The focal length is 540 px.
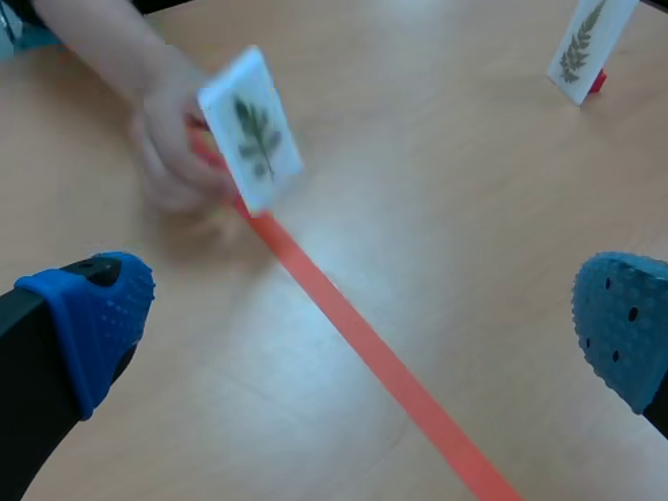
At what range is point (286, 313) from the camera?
0.371 m

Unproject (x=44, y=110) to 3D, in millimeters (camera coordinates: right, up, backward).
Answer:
(-274, 133, -494)

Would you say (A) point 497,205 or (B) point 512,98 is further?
(B) point 512,98

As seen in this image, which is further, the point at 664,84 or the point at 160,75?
the point at 664,84

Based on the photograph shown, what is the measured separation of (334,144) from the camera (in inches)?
19.00

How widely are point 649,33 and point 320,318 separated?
21.85 inches

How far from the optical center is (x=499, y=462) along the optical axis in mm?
315

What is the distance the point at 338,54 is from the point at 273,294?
314mm

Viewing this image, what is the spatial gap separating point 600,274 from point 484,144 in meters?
0.411

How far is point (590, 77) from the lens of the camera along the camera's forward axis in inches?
20.37

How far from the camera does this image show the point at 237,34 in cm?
59.0

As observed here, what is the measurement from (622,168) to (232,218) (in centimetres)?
34.8

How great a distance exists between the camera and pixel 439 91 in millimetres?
541

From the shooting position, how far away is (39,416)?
8.5cm

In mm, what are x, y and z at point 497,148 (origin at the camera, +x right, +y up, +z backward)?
(150, 94, -490)

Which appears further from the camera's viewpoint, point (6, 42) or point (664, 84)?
point (6, 42)

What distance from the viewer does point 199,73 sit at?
398 millimetres
